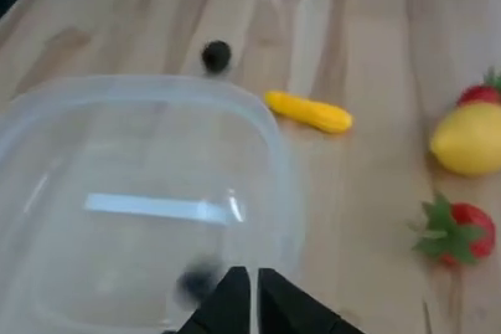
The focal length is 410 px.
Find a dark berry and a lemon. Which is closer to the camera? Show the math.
Dark berry: pixel (216, 56), depth: about 31.1 cm
Lemon: pixel (480, 132), depth: about 23.2 cm
Depths: 23.2 < 31.1
Closer to the camera: lemon
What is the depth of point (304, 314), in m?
0.078
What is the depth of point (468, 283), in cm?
21.7
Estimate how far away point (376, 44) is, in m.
0.340
